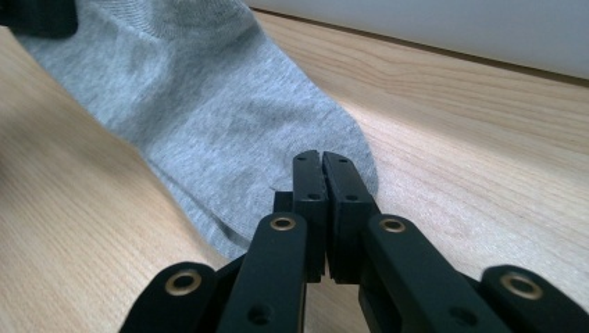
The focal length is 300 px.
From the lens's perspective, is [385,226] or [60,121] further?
[60,121]

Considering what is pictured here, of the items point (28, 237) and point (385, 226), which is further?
point (28, 237)

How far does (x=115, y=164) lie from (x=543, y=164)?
0.613ft

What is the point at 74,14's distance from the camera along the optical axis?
110 millimetres

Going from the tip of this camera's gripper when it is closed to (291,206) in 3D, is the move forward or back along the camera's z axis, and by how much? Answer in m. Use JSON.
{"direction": "back", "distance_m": 0.032}

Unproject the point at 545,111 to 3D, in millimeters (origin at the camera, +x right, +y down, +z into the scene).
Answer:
(100, -22, 119)

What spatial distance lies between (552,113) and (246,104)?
4.69 inches

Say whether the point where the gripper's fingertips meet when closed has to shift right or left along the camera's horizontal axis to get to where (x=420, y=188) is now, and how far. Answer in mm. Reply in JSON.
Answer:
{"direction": "right", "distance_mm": 39}

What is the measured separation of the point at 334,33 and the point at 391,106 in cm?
6.0

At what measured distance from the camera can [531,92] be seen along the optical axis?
0.124 m

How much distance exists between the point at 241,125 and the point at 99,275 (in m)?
0.087

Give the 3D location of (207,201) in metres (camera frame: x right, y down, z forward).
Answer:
(-0.029, 0.012, 0.101)

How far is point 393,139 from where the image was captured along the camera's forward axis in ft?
0.417

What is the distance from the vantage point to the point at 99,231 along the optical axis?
0.443 ft

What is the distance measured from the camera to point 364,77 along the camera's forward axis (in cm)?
14.7

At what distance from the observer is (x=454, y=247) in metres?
0.102

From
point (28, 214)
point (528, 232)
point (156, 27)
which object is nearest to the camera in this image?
point (528, 232)

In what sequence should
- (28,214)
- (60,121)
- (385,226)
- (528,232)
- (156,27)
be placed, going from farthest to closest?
(60,121) → (28,214) → (156,27) → (528,232) → (385,226)

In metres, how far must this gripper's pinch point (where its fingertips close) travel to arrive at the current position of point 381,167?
0.027

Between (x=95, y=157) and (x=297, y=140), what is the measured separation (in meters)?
0.119

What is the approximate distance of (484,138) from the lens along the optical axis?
0.389 feet

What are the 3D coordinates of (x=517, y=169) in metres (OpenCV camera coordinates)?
(0.082, 0.001, 0.110)

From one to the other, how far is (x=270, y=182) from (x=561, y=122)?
0.373ft

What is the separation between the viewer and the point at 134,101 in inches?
5.09

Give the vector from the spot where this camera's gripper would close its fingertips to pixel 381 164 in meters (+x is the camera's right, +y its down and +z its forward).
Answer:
(0.026, -0.007, 0.007)

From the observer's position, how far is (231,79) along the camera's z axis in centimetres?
11.7
